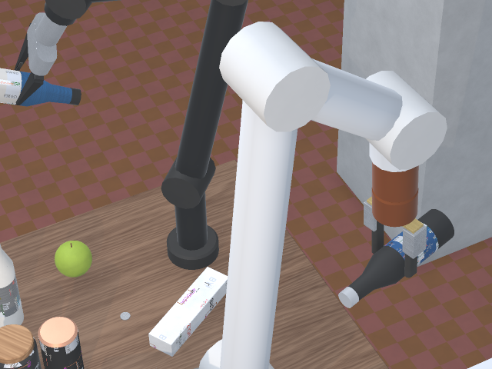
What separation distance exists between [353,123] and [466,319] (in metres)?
1.634

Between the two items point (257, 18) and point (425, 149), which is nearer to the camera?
point (425, 149)

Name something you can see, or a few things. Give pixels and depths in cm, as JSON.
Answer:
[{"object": "bottle", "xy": [41, 94], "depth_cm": 233.6}]

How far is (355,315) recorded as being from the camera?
3378 millimetres

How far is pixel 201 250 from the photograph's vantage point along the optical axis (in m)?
2.437

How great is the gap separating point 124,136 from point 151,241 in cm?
141.3

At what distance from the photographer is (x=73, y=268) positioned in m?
2.401

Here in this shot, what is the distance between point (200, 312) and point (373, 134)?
59.9 centimetres

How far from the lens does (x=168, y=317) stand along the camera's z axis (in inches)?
91.47

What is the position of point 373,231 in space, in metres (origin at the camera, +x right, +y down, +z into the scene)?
(0.207, 0.077, 2.156)

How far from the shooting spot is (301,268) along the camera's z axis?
96.35 inches

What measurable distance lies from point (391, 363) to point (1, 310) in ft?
4.133

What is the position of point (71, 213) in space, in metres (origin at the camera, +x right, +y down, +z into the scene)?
(-0.481, 0.080, 3.657)

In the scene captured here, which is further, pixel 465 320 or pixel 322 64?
pixel 465 320

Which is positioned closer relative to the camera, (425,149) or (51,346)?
(425,149)

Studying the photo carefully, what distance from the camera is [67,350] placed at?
7.166ft

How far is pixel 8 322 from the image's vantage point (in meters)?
2.334

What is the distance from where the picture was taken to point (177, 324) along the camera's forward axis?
231.2 centimetres
